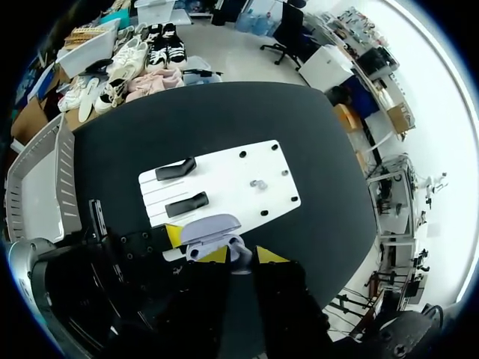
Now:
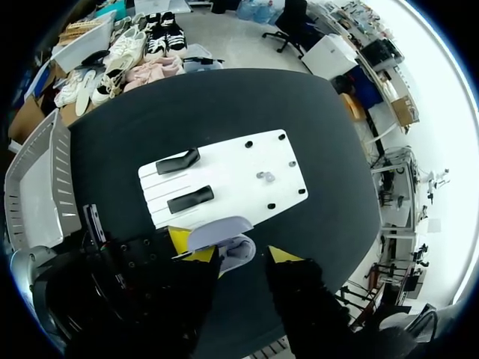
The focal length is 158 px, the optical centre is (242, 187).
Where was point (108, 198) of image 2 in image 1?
[109, 201]
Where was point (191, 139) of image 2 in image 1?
[189, 148]
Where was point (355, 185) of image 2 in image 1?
[349, 193]
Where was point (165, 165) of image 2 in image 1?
[164, 172]
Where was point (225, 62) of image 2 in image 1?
[224, 74]
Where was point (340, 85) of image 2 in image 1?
[336, 96]
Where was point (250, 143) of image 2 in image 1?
[244, 153]
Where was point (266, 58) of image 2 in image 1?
[264, 70]
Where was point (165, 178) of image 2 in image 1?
[164, 184]
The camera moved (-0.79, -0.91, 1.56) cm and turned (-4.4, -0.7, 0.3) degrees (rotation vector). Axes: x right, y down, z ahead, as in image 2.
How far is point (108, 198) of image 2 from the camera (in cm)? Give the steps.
Same point in image 1: (109, 201)
Lens distortion: too large to triangulate
Depth ≈ 20.0 cm
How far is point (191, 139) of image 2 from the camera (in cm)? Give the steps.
Same point in image 1: (189, 148)
Lens distortion: small
Corrected for the turn = (189, 148) rotated by (4.4, 0.7, -0.3) degrees = (190, 135)
Disparity in y = 135 - 139 = -4 px, too small to triangulate
Depth ≈ 26.2 cm
